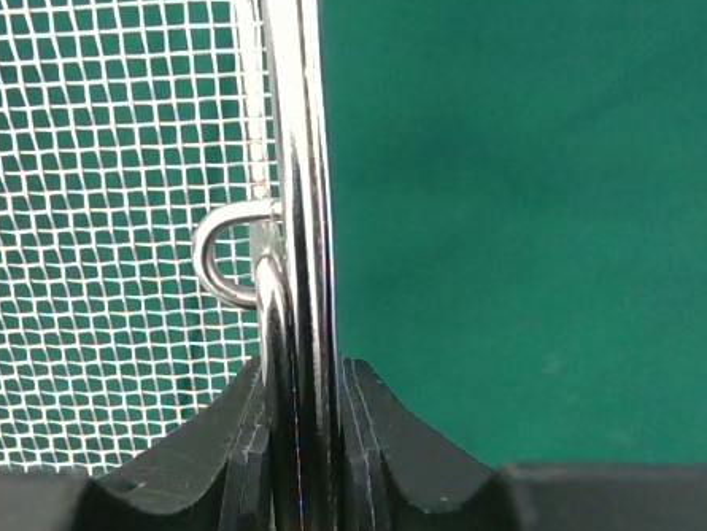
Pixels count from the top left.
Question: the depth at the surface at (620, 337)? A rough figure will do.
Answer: 9in.

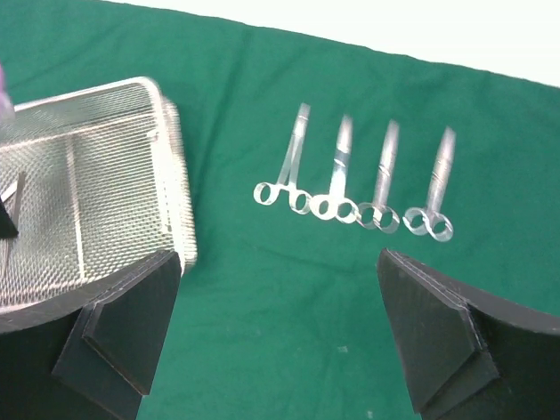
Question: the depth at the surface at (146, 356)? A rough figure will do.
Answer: 5in.

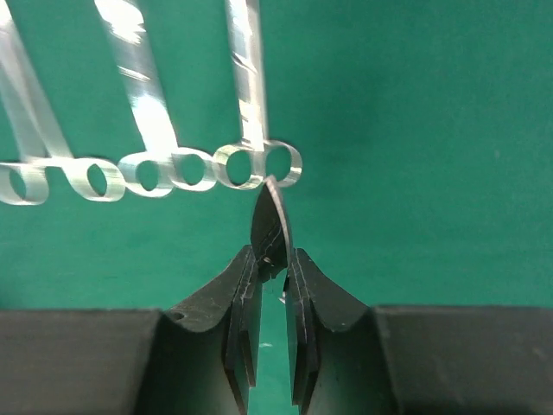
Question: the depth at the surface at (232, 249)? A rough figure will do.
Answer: 9in.

